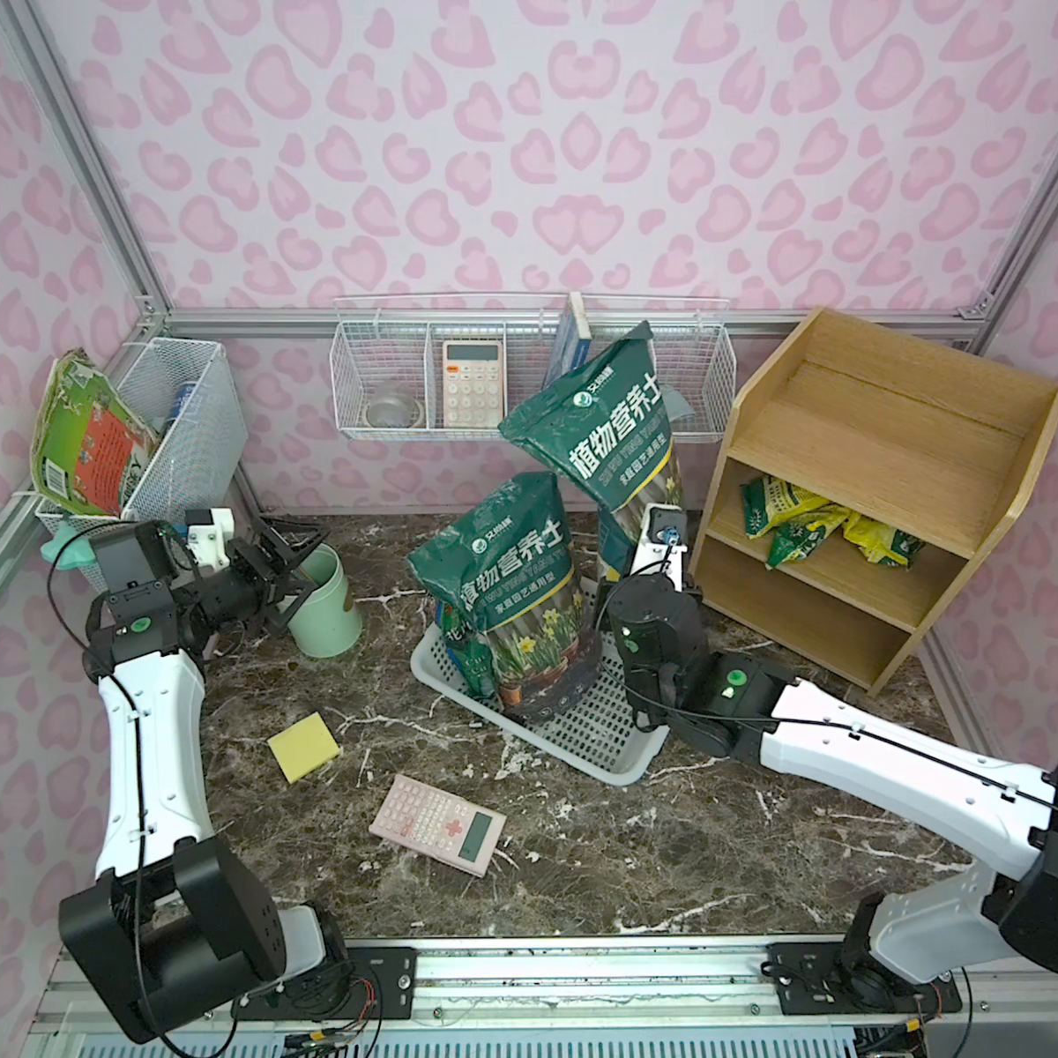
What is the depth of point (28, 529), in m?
0.685
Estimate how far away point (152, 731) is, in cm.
47.5
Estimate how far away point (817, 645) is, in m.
1.025
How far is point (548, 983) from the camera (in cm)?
76.3
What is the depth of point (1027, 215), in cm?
86.4
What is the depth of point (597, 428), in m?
0.676
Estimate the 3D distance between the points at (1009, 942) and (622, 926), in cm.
43.3
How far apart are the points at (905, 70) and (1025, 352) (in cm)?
41.0
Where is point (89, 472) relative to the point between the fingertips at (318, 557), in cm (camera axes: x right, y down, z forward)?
-25.5, -9.7, -1.6
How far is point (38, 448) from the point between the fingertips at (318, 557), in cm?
29.1
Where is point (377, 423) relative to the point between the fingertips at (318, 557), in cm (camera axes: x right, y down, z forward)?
1.6, -20.1, 21.8
